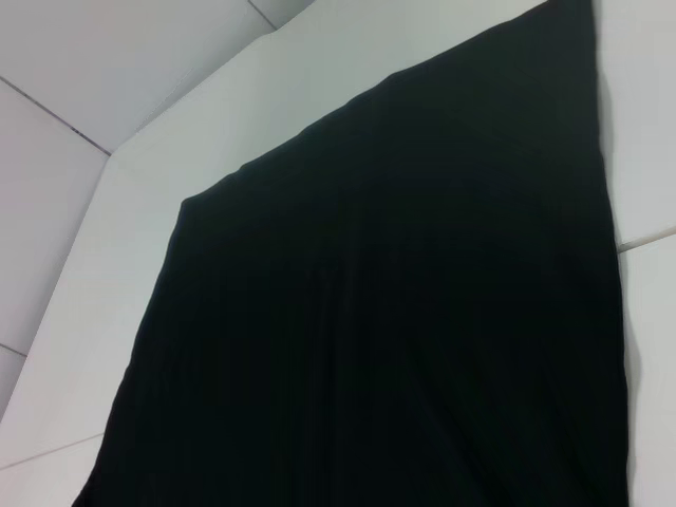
> Which is farther away in this picture, the spot at (489, 376) or the spot at (45, 209)?
The spot at (45, 209), by depth.
> Say how much deeper the spot at (152, 271) sits than the spot at (371, 89). I need it in cm. A rough figure will do.
I'd say 16cm.
> From the camera's point of view, is the spot at (68, 79) or the spot at (401, 332) farther away?
The spot at (68, 79) sits farther back.
> the depth at the spot at (466, 379)? I need it in cm. A rough figure will do.
Roughly 38cm from the viewpoint.
> The spot at (152, 271) to the spot at (68, 79), how far? I need it in cm. A rough figure will do.
About 46cm apart.
